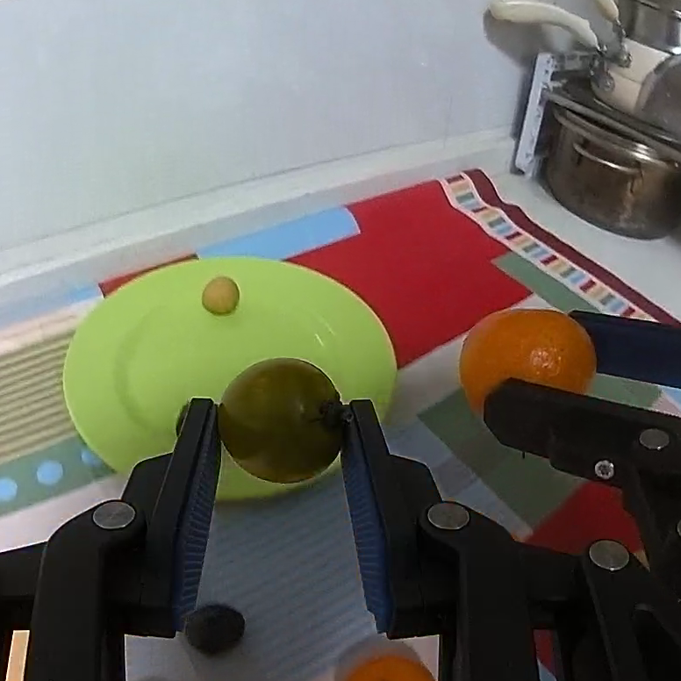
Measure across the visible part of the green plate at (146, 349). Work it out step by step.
Actual span ≈ 22.0 cm
Edges: (64, 386), (378, 319)
Span in the image = √((378 - 64)² + (386 - 319)²) = 321 px
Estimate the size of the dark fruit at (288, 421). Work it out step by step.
Actual span ≈ 2.7 cm
Edges: (218, 421), (343, 421)
Span in the image = 343 - 218 = 125 px
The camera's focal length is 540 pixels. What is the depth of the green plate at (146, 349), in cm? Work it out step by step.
Depth = focal length · actual span / span in the image = 540 · 22.0 / 321 = 37.0 cm
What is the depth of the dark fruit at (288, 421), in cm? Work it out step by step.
Depth = focal length · actual span / span in the image = 540 · 2.7 / 125 = 11.7 cm
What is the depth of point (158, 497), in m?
0.09
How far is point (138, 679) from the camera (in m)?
0.20
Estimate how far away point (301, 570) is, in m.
0.25
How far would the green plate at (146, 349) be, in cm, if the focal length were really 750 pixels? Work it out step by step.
Depth = focal length · actual span / span in the image = 750 · 22.0 / 321 = 51.4 cm
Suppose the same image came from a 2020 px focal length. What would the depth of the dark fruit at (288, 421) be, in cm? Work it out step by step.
Depth = focal length · actual span / span in the image = 2020 · 2.7 / 125 = 43.6 cm
